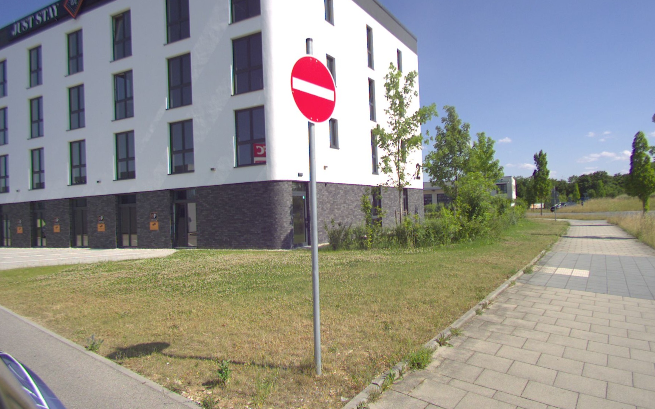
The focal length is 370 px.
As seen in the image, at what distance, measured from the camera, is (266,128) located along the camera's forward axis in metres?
15.7

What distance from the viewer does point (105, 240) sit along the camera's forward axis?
793 inches

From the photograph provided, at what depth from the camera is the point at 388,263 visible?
30.8 ft

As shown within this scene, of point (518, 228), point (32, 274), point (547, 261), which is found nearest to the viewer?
point (547, 261)

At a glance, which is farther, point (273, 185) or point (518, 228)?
point (518, 228)

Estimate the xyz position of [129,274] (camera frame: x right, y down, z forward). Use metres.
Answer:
(-5.44, 1.87, 10.11)

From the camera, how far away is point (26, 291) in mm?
8926

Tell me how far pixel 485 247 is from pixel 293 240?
24.8 feet

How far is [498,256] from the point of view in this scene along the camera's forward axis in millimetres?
9958

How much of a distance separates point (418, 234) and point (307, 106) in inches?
390

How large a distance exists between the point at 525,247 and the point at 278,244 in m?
9.15

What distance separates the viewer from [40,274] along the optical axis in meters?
12.3

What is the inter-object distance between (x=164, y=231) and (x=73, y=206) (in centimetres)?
803

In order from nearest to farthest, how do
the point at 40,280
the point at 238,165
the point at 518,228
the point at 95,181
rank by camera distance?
the point at 40,280 → the point at 238,165 → the point at 95,181 → the point at 518,228

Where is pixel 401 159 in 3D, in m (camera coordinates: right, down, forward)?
(2.85, -1.67, 14.14)

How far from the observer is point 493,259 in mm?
9469

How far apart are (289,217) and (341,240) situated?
10.7 feet

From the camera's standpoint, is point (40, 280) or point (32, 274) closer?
point (40, 280)

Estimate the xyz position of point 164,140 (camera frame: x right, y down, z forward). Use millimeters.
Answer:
(-8083, -3108, 18240)

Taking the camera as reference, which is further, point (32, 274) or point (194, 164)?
point (194, 164)

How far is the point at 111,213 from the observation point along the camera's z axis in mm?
19860

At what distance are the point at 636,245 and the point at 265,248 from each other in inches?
538

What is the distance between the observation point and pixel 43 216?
73.9 ft
